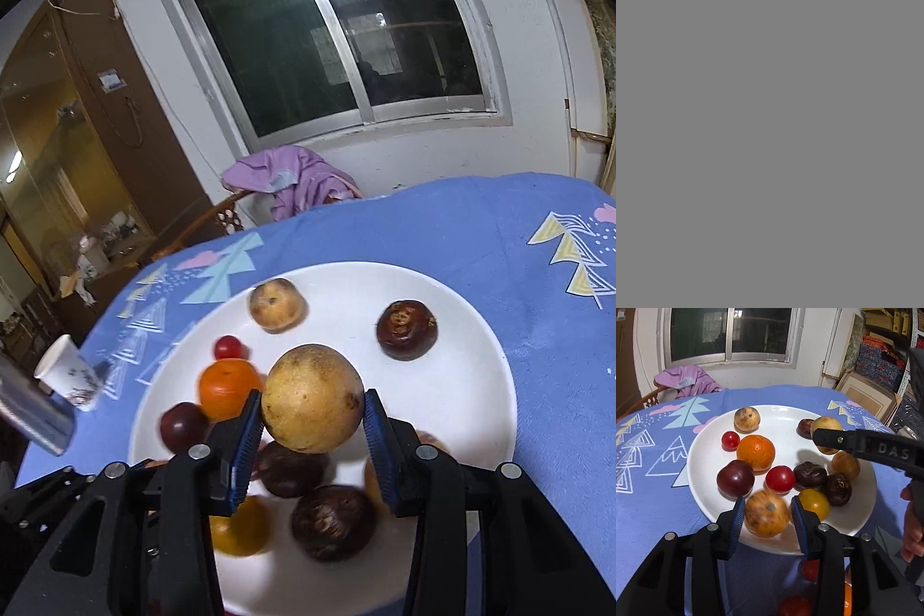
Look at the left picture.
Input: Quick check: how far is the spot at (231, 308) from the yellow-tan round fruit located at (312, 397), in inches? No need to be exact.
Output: 7 in or so.
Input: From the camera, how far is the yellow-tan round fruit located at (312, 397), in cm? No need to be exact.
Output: Approximately 10 cm.
